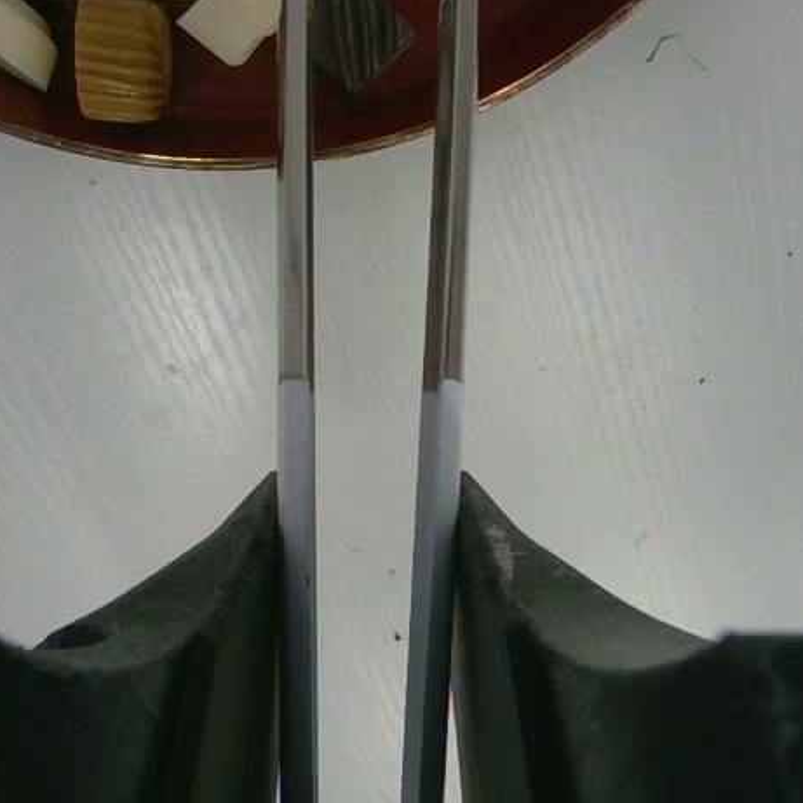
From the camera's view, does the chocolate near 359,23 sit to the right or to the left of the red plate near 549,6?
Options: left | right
left
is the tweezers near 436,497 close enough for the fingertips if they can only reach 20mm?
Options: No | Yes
No
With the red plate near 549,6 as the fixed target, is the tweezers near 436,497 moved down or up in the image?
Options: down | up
up
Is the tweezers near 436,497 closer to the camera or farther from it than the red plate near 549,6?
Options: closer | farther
closer
